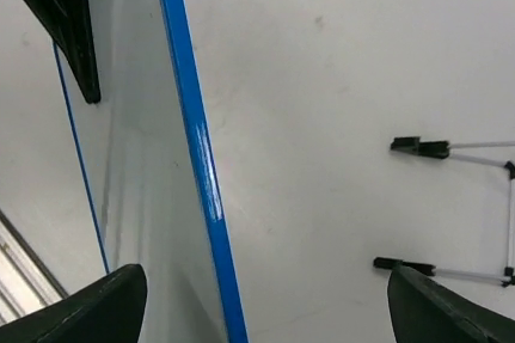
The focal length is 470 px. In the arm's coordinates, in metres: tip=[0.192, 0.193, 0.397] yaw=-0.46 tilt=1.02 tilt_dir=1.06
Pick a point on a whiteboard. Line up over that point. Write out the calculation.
Whiteboard: pixel (142, 141)
Spot straight below the gripper: (229, 271)
Error right in the image ≈ -0.043 m
Error up in the image ≈ 0.049 m
Image right, in the arm's axes = (cos(yaw), sin(yaw)) = (cos(-0.46), sin(-0.46)) = (0.896, -0.444)
Image up, in the arm's axes = (-sin(yaw), cos(yaw)) = (0.444, 0.896)
Move = error right × image right + error up × image up = -0.043 × (0.896, -0.444) + 0.049 × (0.444, 0.896) = (-0.017, 0.063) m
Target = tip + move = (0.192, 0.193) + (-0.017, 0.063) = (0.175, 0.256) m
Length of the move = √((-0.017)² + 0.063²) = 0.065 m
Lined up before moving (within 0.02 m)? 0.065 ≥ 0.02, so no
